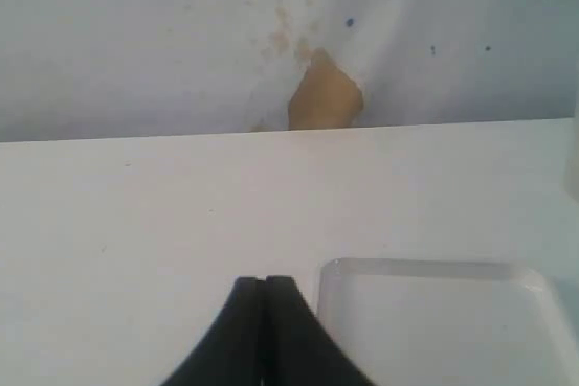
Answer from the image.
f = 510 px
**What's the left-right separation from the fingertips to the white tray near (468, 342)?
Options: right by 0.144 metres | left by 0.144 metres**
right by 0.144 metres

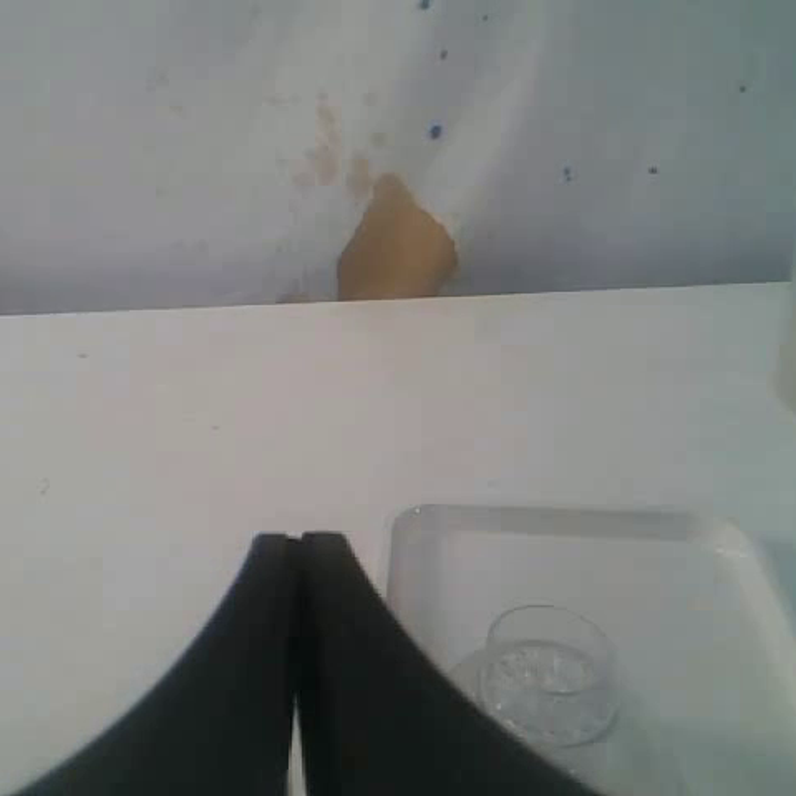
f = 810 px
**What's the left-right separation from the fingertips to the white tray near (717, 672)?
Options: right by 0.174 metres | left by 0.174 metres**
right by 0.174 metres

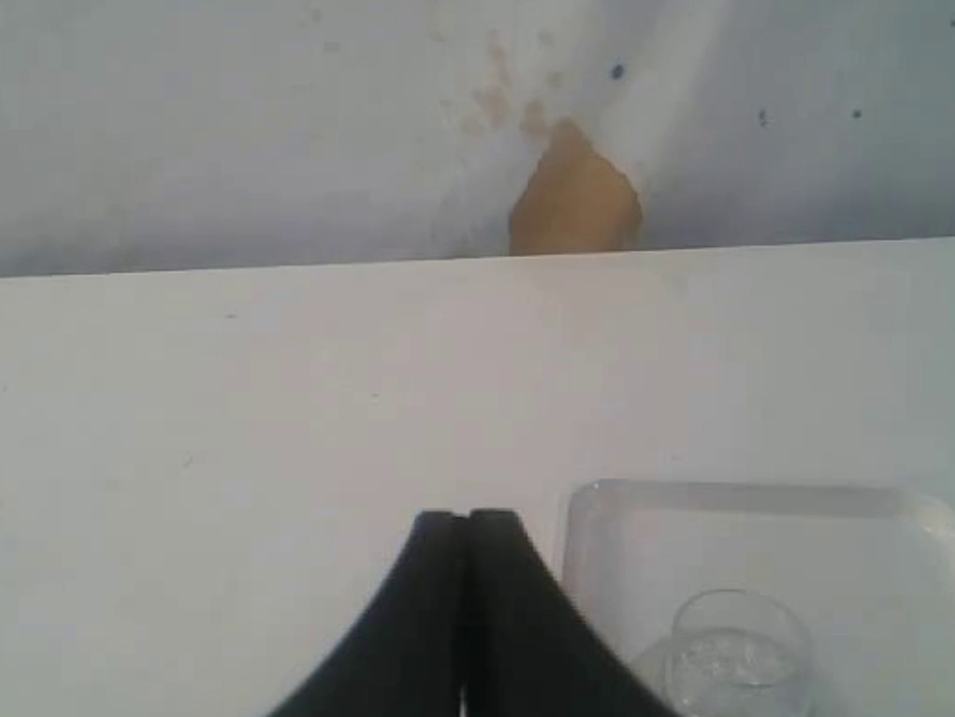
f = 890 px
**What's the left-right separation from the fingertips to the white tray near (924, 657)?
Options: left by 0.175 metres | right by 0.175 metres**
right by 0.175 metres

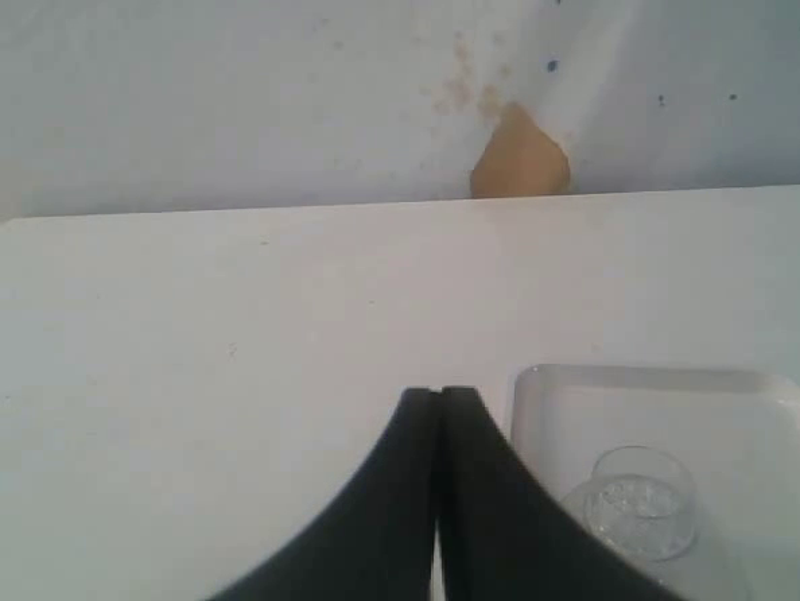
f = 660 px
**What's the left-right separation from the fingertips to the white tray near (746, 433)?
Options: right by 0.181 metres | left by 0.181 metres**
right by 0.181 metres

